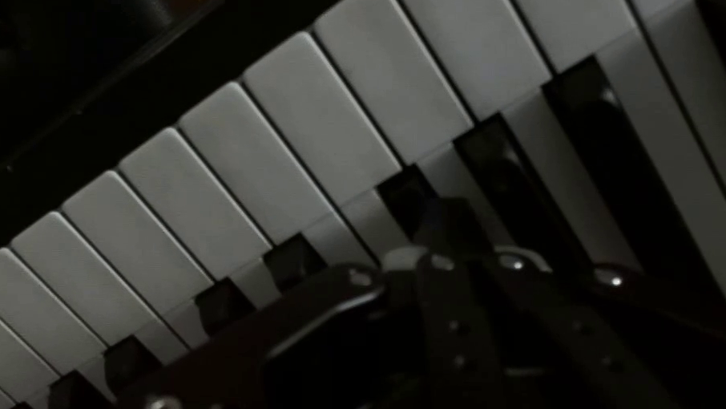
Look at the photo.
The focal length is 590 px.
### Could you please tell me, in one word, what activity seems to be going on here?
Music

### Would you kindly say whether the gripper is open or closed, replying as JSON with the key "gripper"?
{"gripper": "closed"}

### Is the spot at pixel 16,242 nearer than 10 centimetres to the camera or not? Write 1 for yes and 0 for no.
0

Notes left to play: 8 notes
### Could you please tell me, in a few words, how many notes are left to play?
8 notes

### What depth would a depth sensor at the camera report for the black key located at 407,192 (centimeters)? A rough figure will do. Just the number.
17

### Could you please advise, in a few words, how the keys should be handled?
Press gently, straight down.

